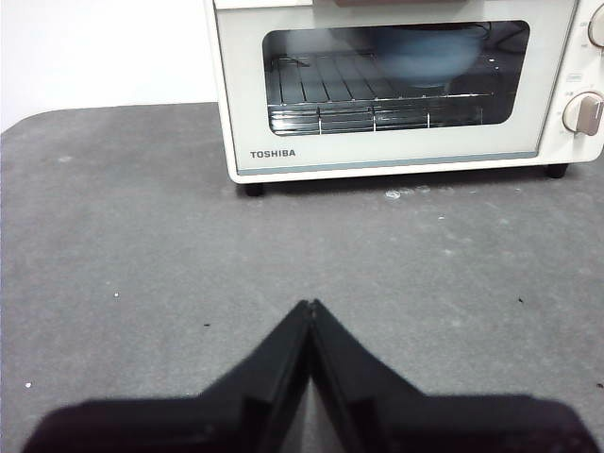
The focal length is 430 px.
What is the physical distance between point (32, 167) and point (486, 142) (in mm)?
504

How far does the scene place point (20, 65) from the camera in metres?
0.644

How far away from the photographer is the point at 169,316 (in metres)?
0.296

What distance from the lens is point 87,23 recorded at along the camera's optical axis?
623 millimetres

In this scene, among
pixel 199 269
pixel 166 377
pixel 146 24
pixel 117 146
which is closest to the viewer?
pixel 166 377

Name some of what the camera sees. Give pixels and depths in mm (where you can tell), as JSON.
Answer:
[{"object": "dark grey mottled table", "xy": [124, 245], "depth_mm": 369}, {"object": "wire rack", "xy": [330, 108]}, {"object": "cream-white boxy Toshiba toaster oven", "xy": [396, 156], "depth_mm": 408}]

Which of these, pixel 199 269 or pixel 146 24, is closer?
pixel 199 269

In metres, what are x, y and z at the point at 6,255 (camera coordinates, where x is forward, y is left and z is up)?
(0.361, 0.255, -0.024)

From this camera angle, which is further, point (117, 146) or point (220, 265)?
point (117, 146)

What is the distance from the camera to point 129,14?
2.044 ft

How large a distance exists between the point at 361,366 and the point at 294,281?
0.774 feet

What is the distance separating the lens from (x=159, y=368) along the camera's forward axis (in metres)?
0.259

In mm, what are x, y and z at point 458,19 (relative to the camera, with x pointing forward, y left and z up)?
(344, -119, 166)

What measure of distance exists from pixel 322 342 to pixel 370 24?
0.308 m

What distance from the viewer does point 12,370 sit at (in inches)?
10.27

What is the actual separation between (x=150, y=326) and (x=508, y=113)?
13.79 inches

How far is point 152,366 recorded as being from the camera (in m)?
0.261

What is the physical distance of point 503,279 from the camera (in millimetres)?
321
